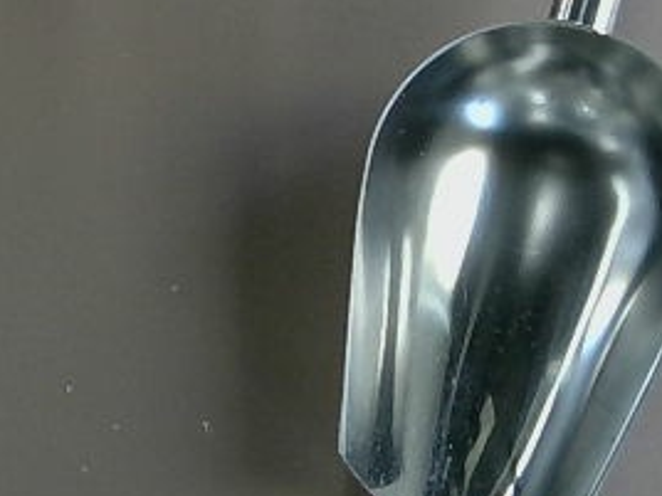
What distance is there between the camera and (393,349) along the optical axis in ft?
1.072

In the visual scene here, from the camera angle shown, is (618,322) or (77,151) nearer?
(618,322)

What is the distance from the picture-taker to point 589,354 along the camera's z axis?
324 mm

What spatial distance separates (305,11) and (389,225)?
0.086 meters

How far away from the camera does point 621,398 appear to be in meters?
0.320

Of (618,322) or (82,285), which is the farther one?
(82,285)

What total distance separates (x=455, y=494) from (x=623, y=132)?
0.371 feet

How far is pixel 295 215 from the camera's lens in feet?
1.172

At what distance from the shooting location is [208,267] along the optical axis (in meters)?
0.356

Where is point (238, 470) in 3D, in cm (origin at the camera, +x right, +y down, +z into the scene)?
(-2.8, 6.6, 34.8)

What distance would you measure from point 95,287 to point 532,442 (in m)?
0.139

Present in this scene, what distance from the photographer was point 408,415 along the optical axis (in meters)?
0.330

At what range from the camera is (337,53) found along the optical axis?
14.33 inches

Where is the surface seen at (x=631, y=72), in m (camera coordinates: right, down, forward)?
(0.083, -0.048, 0.314)

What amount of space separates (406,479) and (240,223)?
0.301 ft

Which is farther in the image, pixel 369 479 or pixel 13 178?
pixel 13 178

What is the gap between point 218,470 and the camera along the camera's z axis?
1.141ft

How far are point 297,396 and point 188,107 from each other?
0.318 ft

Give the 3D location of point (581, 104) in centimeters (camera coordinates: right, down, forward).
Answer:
(7.2, -4.1, 32.5)

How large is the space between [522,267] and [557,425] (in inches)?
1.75

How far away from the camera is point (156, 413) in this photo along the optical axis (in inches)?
13.80
